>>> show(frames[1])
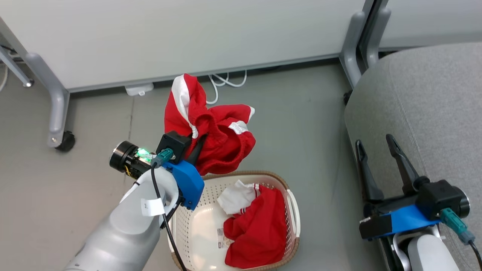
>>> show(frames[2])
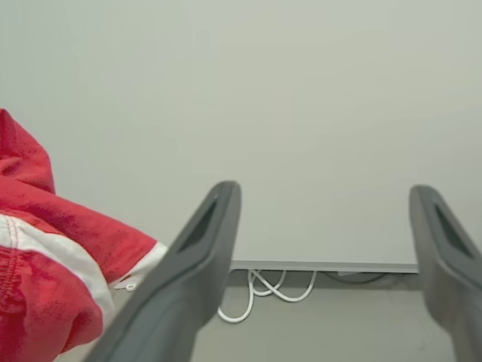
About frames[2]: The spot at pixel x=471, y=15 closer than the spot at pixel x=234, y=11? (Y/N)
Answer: Y
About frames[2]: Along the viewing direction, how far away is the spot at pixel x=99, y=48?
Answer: about 71.7 cm
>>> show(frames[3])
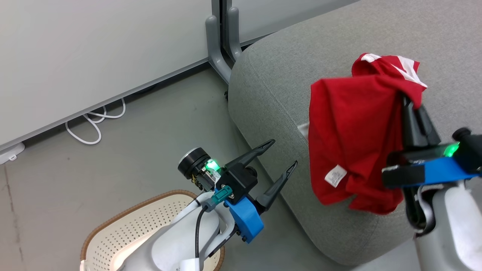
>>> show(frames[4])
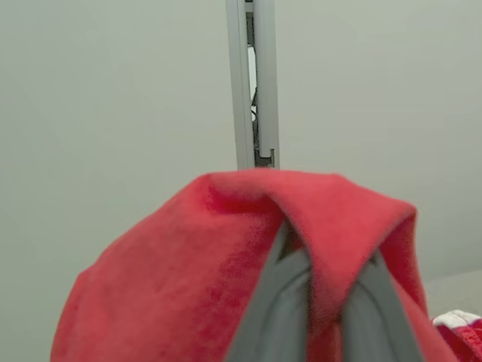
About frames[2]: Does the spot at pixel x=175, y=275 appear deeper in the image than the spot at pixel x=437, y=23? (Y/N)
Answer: N
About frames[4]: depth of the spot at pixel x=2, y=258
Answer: about 74.3 cm
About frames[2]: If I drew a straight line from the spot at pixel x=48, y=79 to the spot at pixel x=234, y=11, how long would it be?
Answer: about 33.7 cm
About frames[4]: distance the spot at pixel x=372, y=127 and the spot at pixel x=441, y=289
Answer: about 35.9 cm
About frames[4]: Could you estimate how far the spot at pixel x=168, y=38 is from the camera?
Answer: about 70.2 cm
